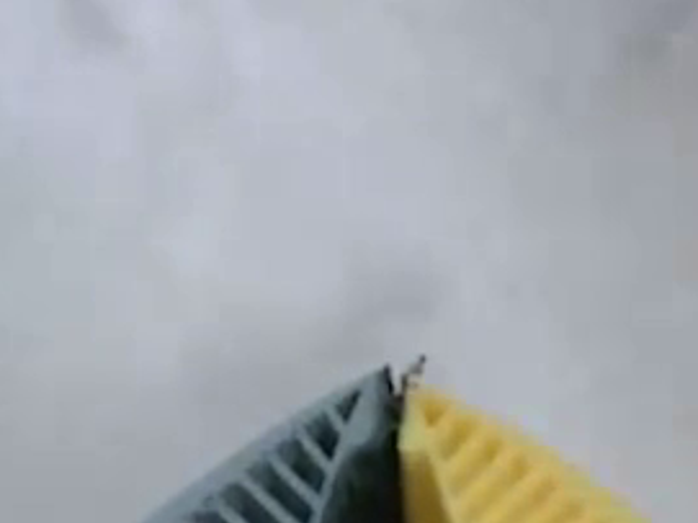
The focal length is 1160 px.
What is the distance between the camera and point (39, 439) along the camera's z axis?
0.193 meters

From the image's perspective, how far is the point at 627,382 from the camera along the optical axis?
16.6cm

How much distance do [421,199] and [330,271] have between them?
0.059ft

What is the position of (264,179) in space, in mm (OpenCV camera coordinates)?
(-14, -13, 189)

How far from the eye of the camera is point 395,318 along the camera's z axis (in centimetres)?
17.8

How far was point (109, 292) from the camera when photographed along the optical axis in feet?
0.636

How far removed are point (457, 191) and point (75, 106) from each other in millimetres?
69

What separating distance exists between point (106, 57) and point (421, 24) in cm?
5.5

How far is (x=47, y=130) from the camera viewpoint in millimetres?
203

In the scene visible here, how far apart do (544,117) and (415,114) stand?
2.1 cm

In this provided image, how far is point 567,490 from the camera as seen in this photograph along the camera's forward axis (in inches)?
4.36

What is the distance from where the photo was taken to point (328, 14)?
0.191 meters

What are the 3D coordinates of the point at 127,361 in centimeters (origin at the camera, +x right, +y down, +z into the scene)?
(-3.5, 1.6, 19.0)

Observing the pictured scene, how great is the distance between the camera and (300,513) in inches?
4.32

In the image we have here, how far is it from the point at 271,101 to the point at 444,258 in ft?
0.131

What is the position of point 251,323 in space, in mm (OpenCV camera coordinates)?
(-15, 10, 185)

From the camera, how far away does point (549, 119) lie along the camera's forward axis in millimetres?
176
